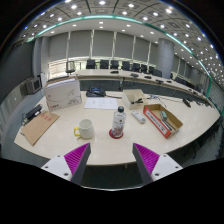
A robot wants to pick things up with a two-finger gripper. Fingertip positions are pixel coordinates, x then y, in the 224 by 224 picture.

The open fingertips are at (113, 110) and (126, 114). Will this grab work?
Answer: Yes

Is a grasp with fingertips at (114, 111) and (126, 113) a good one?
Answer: Yes

